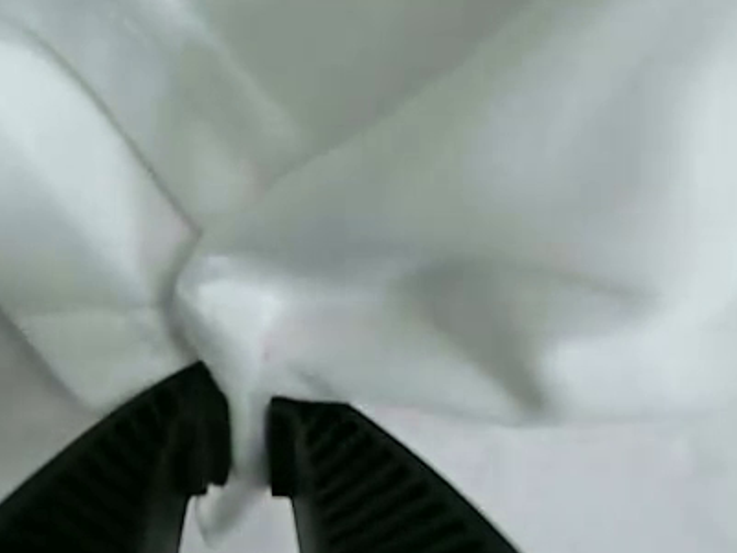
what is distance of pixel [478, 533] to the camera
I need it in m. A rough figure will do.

0.12 m

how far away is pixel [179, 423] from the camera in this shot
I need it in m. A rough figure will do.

0.14 m

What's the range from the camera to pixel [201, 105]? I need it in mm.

138 mm

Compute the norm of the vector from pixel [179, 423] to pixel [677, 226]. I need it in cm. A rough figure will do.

10 cm

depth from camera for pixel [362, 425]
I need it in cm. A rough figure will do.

15 cm

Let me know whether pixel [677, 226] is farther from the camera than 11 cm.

Yep

